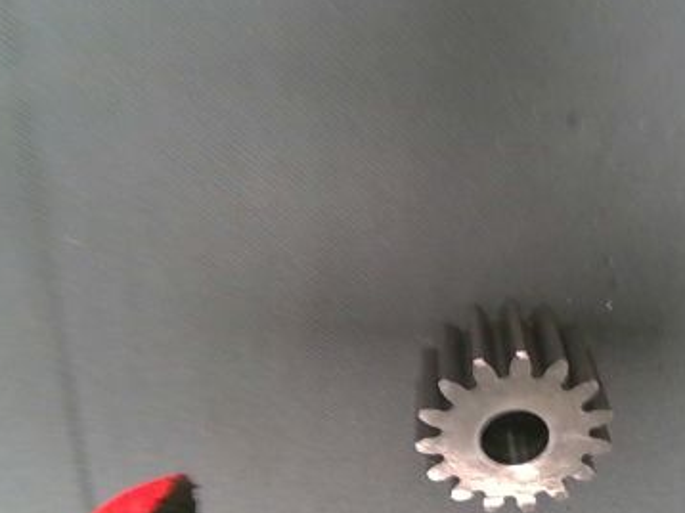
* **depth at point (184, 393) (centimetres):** 18
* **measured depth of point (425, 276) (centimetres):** 16
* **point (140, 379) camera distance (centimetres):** 18
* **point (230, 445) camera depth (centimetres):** 19
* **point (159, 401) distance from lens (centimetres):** 18
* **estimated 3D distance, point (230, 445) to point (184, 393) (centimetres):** 2
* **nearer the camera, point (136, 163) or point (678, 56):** point (678, 56)
